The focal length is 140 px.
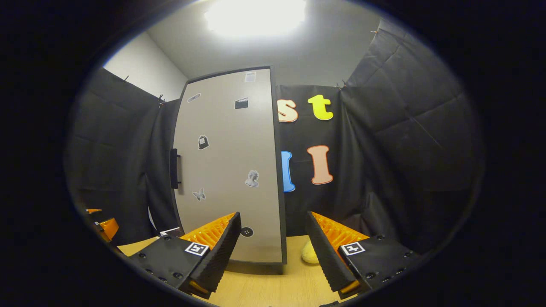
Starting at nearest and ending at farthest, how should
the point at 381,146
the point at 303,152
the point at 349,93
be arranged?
the point at 381,146
the point at 349,93
the point at 303,152

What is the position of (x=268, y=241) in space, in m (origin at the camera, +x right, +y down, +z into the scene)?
(-0.015, 0.287, 0.334)

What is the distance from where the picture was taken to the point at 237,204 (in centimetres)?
35.6

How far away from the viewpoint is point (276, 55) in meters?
1.62

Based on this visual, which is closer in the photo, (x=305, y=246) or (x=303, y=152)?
(x=305, y=246)

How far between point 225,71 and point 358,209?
3.924 ft

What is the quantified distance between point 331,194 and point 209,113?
3.543 ft

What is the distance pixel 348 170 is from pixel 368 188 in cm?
26.4

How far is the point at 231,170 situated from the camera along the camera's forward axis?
370mm

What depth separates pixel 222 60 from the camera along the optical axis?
67.49 inches

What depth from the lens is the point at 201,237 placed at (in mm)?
80

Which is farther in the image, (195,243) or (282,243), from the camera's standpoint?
(282,243)

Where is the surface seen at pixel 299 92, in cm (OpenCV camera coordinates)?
(23.2, -65.7, 109.5)

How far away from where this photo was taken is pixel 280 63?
176.6 cm

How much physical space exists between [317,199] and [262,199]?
0.84 meters

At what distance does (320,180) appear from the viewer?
3.380 feet

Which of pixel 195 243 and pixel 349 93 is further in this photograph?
pixel 349 93

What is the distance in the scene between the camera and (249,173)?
0.36 m

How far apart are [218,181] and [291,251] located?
21.77 inches

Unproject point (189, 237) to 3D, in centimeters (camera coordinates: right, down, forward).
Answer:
(-6.8, 7.4, 7.5)

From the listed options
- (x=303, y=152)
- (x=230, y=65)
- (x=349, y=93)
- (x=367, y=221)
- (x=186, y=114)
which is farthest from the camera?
(x=230, y=65)

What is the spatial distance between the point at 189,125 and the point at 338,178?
1.06m

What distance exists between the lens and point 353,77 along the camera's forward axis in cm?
62.9
